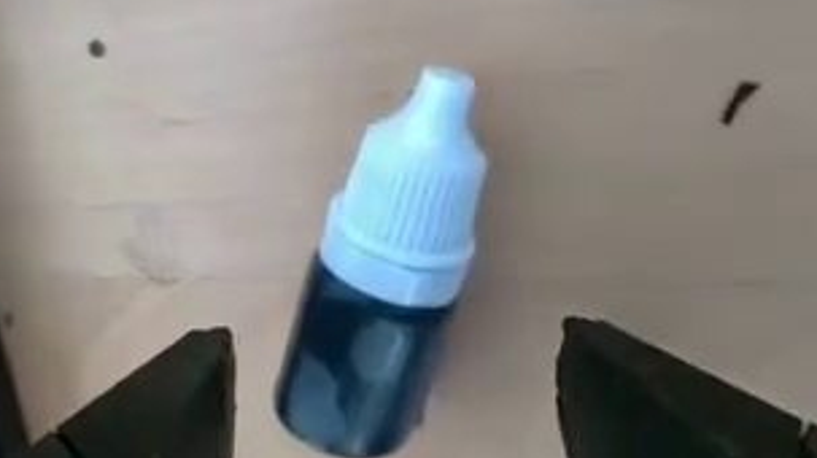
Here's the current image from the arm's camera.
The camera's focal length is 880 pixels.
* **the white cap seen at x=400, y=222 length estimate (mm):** 27
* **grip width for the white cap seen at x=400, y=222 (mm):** 15
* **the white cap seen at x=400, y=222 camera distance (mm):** 99
